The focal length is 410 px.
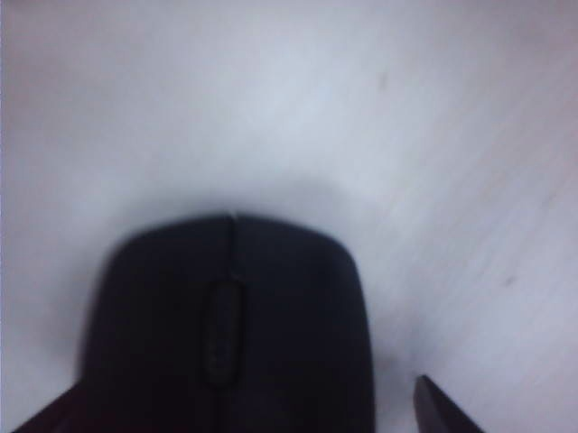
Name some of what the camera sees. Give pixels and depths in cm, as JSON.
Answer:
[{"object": "black mouse", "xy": [235, 325], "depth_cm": 9.2}]

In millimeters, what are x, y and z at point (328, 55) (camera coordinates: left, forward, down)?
(-8, 107, -42)

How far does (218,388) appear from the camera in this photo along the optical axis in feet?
0.285

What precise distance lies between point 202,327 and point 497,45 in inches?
4.04

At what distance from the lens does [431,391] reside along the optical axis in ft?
0.290

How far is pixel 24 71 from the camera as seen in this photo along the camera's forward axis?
0.106 meters

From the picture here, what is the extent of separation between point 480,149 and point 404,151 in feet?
0.066

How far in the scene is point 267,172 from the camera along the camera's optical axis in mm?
108

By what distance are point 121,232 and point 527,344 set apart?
11.2 cm

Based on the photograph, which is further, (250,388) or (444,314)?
(444,314)

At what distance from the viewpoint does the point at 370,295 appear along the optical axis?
109 millimetres

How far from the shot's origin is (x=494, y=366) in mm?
110

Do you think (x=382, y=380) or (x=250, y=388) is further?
(x=382, y=380)

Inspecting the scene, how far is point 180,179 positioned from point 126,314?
0.116 feet

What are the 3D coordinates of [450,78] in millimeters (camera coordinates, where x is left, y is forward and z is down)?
(-40, 108, -36)

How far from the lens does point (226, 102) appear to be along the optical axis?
0.107m

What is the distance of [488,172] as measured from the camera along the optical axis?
0.357 feet
